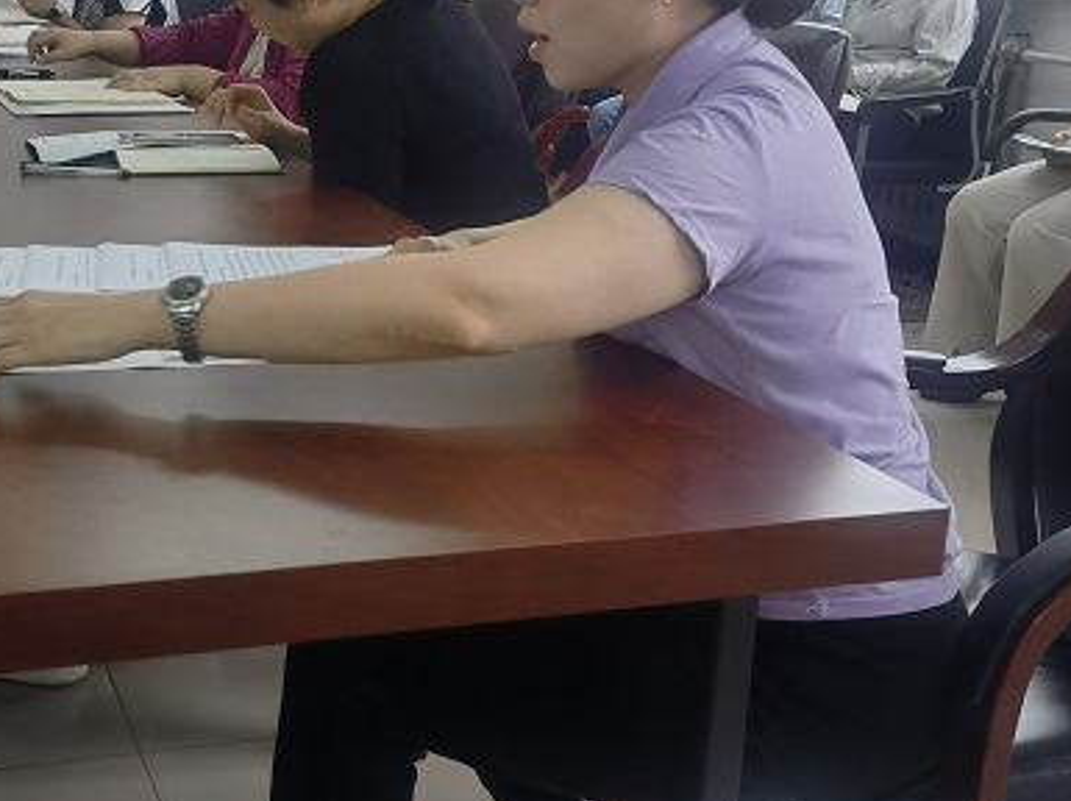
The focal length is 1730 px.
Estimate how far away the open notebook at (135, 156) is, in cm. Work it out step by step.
Opposite edges: (25, 153), (275, 154)
Physical size ≈ 34.1 cm
Size in the image = √((275 − 25)² + (154 − 153)²) = 250 px
Distance from the camera = focal length × physical size ÷ size in the image = 1730 × 34.1 ÷ 250 = 236.0 cm
